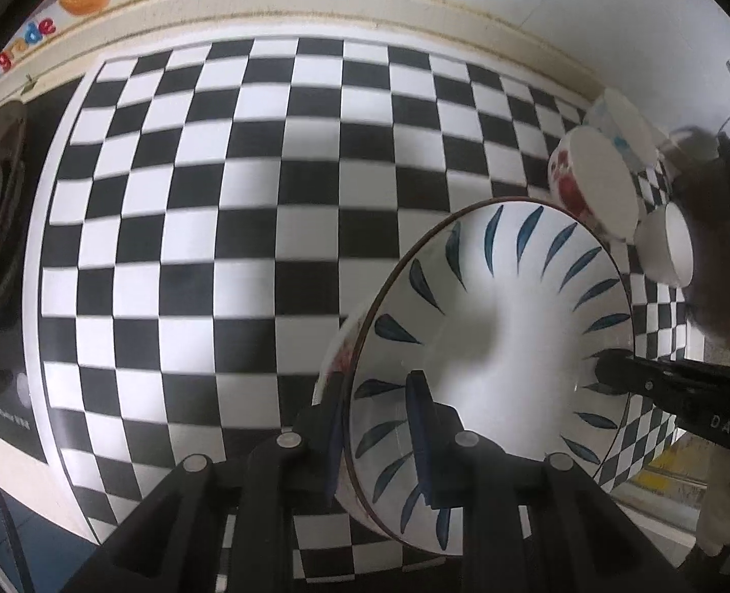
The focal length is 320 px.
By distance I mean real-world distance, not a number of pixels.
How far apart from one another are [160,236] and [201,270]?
1.72 inches

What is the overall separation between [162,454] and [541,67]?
0.554 metres

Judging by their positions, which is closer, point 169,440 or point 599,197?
point 169,440

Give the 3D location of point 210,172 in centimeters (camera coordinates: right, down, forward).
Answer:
(-11.4, -9.0, 19.6)

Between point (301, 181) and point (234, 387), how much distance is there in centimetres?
15.0

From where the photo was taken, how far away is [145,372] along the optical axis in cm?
17.7

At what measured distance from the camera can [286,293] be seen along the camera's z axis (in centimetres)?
20.2

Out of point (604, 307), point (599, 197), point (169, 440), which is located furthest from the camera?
point (599, 197)

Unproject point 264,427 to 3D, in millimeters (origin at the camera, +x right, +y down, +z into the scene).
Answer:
(-69, 89, 193)

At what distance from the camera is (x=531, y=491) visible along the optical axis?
0.058 meters

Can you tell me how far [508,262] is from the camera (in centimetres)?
13.3

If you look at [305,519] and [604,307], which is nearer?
[604,307]

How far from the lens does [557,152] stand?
217 millimetres

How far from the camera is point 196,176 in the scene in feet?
0.635

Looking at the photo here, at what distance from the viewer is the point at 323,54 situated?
0.220 metres

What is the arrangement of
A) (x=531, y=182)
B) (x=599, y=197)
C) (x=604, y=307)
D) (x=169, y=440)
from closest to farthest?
1. (x=604, y=307)
2. (x=169, y=440)
3. (x=599, y=197)
4. (x=531, y=182)

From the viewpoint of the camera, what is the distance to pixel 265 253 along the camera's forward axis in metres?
0.201

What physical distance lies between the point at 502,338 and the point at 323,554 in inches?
8.81

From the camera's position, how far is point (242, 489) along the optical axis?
0.058 meters

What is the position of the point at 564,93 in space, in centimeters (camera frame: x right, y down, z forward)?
(25.6, -26.6, 28.0)

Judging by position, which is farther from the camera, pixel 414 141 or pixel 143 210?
pixel 414 141

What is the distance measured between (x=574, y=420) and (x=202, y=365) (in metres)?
0.236

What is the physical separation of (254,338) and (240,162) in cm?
12.7
